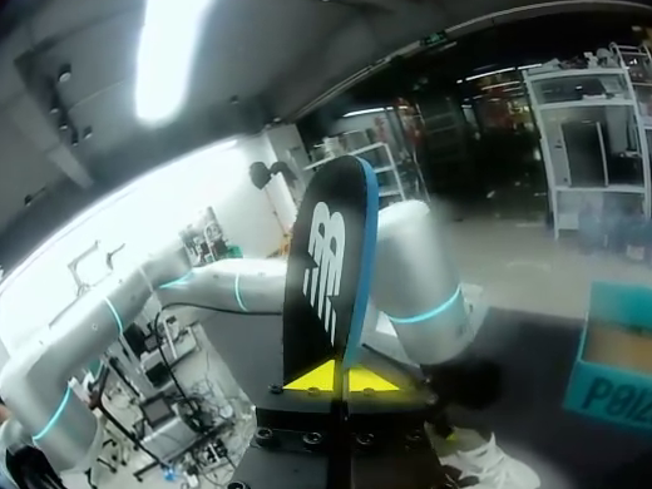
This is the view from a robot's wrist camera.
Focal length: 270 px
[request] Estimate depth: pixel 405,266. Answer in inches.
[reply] 10.2in
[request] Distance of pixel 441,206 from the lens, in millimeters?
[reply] 3814mm
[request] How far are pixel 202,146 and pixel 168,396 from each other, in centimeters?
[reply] 391.2cm
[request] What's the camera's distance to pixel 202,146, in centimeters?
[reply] 408.7cm
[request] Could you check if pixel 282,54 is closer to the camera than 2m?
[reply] no
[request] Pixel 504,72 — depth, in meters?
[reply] 2.549m
